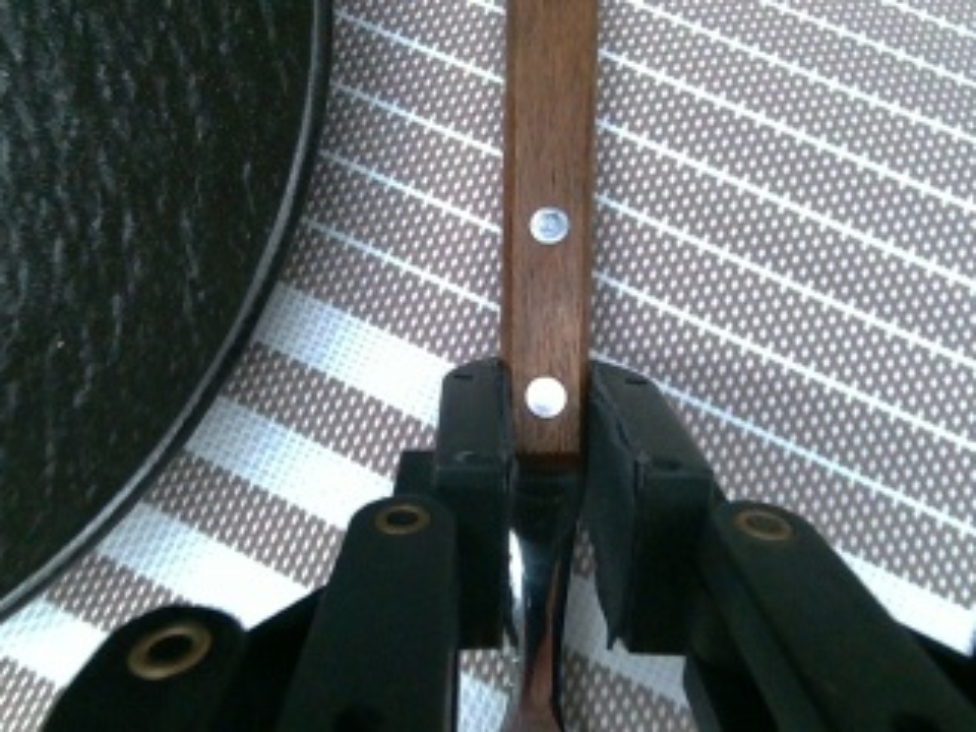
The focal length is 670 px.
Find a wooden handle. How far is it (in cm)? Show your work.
Location: (529, 337)
Edges: (503, 228), (588, 230)
Apparent span = √((588 − 503)² + (230 − 228)²) = 85 px
Physical span ≈ 1.1 cm
Depth = focal length × physical span / apparent span = 670 × 1.1 / 85 = 8.7 cm
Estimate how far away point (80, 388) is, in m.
0.103
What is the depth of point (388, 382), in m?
0.117
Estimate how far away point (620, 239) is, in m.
0.118
